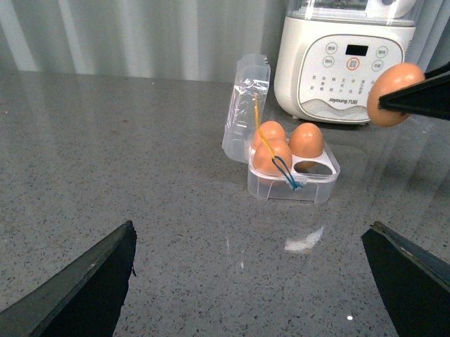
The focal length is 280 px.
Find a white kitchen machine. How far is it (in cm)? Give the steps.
Position in the image: (341, 43)
Opposite edges: (278, 61), (401, 61)
Span in pixels = 401 − 278 = 123 px
Physical span ≈ 19.6 cm
Distance from the camera = focal length × physical span / span in pixels = 280 × 19.6 / 123 = 44.6 cm
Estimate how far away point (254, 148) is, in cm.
32.0
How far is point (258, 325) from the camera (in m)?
0.197
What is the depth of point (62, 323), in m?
0.062
